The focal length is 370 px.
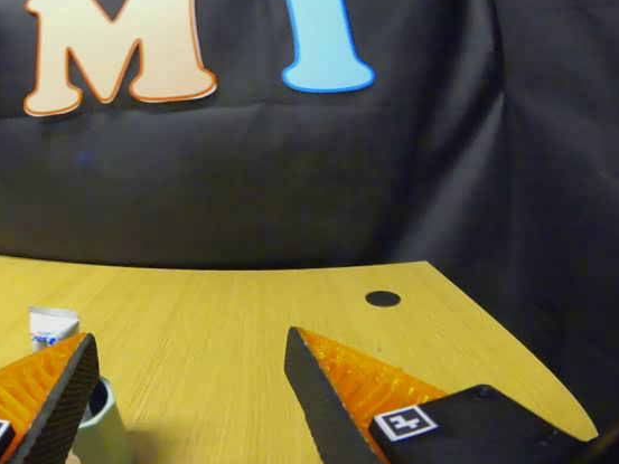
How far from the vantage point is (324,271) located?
67.3 centimetres

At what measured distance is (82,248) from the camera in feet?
2.03

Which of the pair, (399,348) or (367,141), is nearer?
(399,348)

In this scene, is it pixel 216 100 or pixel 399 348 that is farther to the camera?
pixel 216 100

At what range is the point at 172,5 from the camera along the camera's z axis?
51.9cm

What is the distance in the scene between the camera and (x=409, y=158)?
682 mm

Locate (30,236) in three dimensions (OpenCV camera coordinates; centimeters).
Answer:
(-57.6, 3.0, 58.8)

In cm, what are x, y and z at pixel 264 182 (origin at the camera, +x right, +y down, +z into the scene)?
(-8.1, -10.2, 64.7)

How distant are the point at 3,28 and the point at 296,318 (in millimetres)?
880

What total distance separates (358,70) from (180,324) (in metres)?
0.58

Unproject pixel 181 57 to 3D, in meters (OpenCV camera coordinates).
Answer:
(-0.217, -0.365, 0.554)

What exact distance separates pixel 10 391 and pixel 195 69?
64.3 centimetres

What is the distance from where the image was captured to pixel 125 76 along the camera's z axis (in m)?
0.54

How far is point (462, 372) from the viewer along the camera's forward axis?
1.206 ft

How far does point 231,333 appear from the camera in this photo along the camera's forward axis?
1.480 feet

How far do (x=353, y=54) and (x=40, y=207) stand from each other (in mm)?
722

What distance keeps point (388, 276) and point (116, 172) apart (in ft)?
1.82

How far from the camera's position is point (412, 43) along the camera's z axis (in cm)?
61.2

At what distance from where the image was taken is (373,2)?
1.912 ft

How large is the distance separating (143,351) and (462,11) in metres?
0.92
